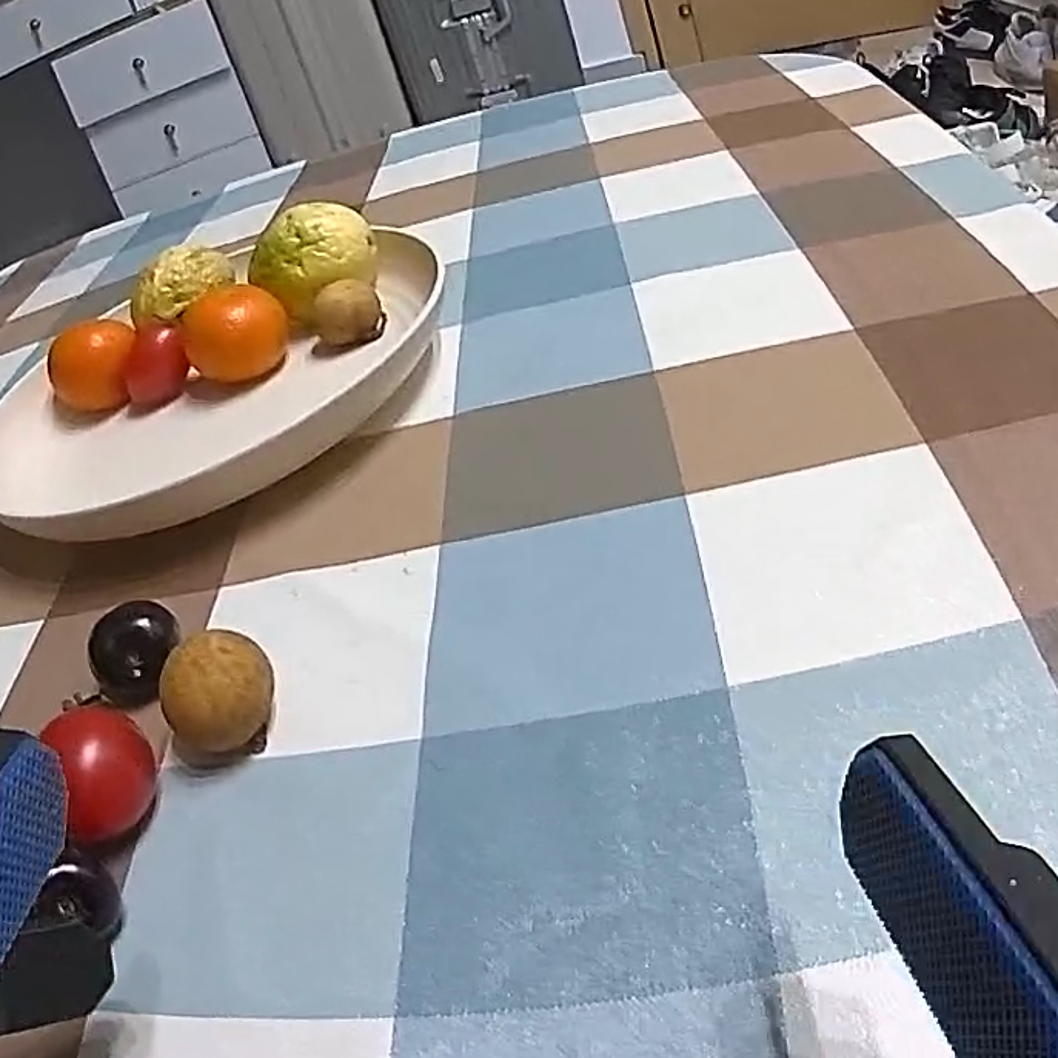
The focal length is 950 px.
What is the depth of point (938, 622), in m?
0.18
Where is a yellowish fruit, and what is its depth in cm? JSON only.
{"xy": [319, 242], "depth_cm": 35.7}
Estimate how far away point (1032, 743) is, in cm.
14.8
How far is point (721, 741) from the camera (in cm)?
17.4
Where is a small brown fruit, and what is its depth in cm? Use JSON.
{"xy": [217, 681], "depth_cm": 19.9}
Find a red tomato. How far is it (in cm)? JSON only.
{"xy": [105, 756], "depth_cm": 18.7}
